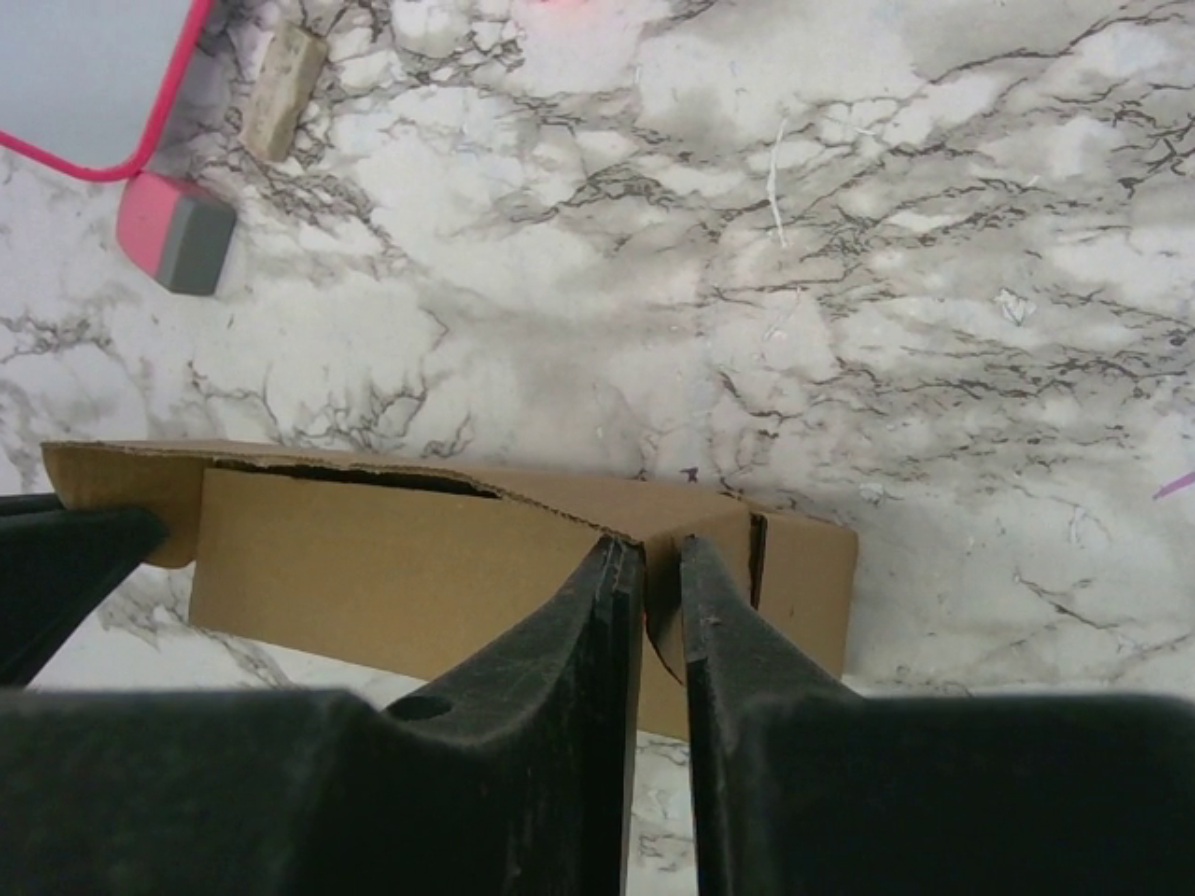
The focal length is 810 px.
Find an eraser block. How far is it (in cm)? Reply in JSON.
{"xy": [174, 219], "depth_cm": 34.8}
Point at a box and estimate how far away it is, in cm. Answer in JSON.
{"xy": [372, 560], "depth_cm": 21.1}
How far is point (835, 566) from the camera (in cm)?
24.2
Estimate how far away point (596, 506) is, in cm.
16.9
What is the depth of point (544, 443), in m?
0.304
